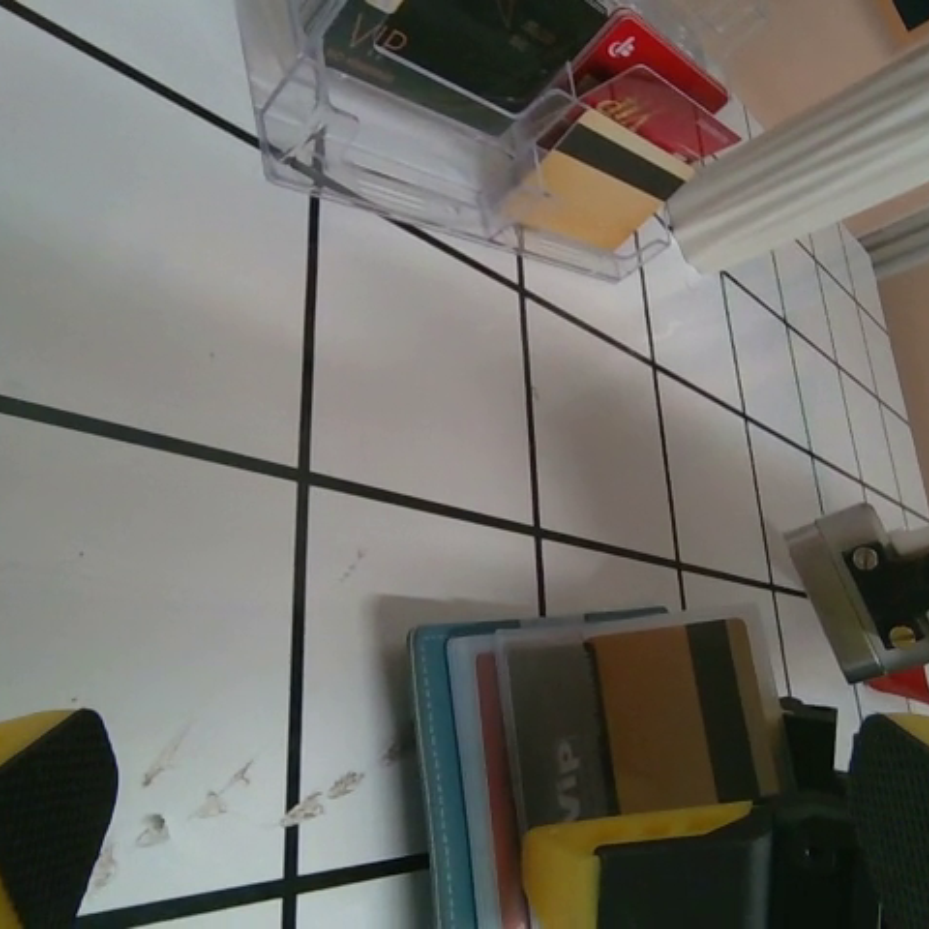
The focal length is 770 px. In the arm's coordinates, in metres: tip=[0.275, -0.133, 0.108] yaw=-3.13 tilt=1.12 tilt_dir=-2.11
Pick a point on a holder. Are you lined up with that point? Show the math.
Holder: at (436, 775)
Where the gripper would land if lowered straight down: (125, 767)
Offset right in the image ≈ 0.071 m
Offset up in the image ≈ 0.000 m
Image right, in the arm's axes = (cos(yaw), sin(yaw)) = (cos(-3.13), sin(-3.13)) = (-1.000, -0.012)
Image up, in the arm's axes = (-sin(yaw), cos(yaw)) = (0.012, -1.000)
Move = offset right × image right + offset up × image up = 0.071 × (-1.000, -0.012) + 0.000 × (0.012, -1.000) = (-0.071, -0.001) m
Target = tip + move = (0.275, -0.133) + (-0.071, -0.001) = (0.204, -0.134) m
Distance to move = √((-0.071)² + (-0.001)²) = 0.071 m
Lined up (within 0.02 m)? 0.071 ≥ 0.02, so no
